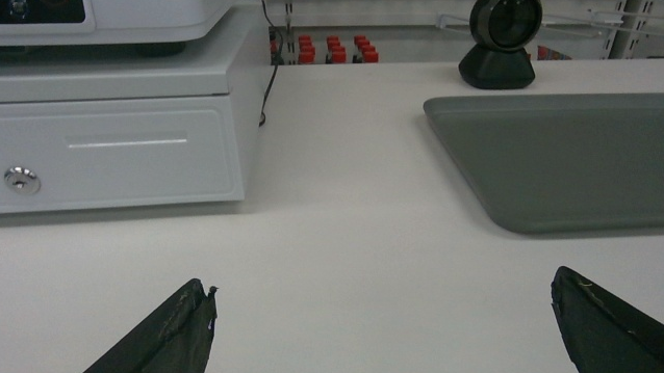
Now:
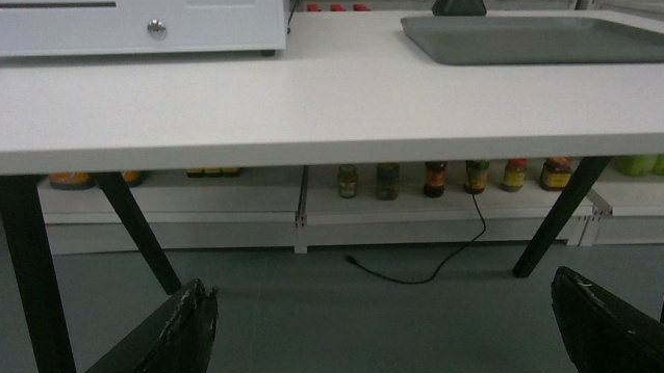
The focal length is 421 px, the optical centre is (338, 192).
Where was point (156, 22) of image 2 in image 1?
[20, 170]
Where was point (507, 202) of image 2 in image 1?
hidden
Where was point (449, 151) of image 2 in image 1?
out of view
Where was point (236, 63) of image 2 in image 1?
[163, 226]
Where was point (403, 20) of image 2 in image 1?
[426, 103]
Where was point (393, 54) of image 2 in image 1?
[419, 188]
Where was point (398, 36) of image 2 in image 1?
[420, 130]
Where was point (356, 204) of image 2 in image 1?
hidden
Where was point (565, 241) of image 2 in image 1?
hidden
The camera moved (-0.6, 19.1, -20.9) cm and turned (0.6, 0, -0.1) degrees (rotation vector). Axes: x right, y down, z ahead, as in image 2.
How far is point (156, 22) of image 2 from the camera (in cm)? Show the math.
In image 1: (20, 170)
Lens distortion: small
Corrected for the turn = (20, 170) rotated by (-0.6, 0, 0.1) degrees = (20, 174)
Shift in y = 174 - 22 = 152 px
Pixels from centre = 174 - 192 = -18 px
Depth = (focal length * move down - pixels from centre * move ahead) / shift = (421 * 19.1 - (-18) * (-20.9)) / 152 = (8041.1 - 376.2) / 152 = 7664.9 / 152 = 50.4 cm
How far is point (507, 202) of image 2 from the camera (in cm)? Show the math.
In image 1: hidden, so can't triangulate
Depth ~ 132.0 cm
